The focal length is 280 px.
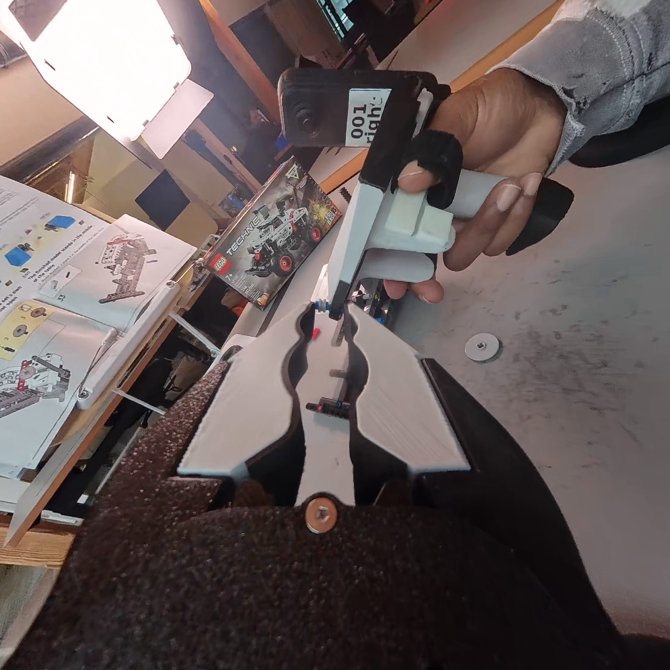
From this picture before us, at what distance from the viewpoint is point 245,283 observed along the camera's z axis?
0.550 m

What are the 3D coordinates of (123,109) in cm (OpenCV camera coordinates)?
(-41.1, -43.7, 54.6)

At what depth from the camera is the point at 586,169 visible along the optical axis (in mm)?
242

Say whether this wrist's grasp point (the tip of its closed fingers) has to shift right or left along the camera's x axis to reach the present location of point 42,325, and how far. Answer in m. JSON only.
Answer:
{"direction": "left", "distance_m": 0.380}

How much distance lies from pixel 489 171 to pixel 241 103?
4487 millimetres

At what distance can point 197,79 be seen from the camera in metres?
0.615

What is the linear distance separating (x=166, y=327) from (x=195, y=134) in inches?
48.10

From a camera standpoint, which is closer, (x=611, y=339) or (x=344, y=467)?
(x=611, y=339)

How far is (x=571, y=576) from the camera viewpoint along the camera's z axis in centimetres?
4.8

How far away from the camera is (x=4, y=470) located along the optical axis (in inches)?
12.33

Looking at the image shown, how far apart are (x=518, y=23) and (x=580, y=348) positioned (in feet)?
1.968

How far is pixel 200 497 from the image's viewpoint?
0.058m

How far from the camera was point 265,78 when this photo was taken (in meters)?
3.380

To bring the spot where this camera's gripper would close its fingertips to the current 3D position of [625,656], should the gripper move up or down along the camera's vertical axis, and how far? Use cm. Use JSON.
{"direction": "down", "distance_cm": 6.1}

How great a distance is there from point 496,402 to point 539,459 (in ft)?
0.129

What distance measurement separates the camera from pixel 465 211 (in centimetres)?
16.9

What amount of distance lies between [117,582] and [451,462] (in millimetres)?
66

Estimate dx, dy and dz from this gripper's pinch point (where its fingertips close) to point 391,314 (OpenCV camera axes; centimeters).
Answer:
(6.1, -0.8, 15.1)

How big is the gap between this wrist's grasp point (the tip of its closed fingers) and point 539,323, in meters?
0.149

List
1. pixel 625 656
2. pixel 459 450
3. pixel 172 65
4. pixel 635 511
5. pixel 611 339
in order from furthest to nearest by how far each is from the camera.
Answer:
pixel 172 65
pixel 611 339
pixel 635 511
pixel 459 450
pixel 625 656

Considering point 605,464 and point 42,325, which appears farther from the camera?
point 42,325

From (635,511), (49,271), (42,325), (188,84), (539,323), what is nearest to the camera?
(635,511)

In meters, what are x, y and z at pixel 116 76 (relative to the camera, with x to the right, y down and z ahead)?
(-0.387, -0.456, 0.496)

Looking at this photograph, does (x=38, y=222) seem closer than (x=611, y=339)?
No

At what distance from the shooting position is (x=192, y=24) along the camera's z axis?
0.496 meters

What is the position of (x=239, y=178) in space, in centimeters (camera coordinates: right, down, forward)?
(-24.4, -40.1, 72.1)

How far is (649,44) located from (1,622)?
4.903 m
